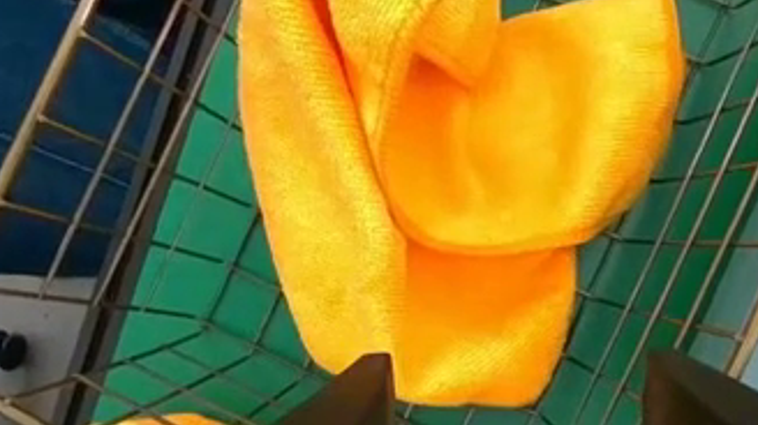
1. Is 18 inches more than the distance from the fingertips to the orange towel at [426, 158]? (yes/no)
Yes.
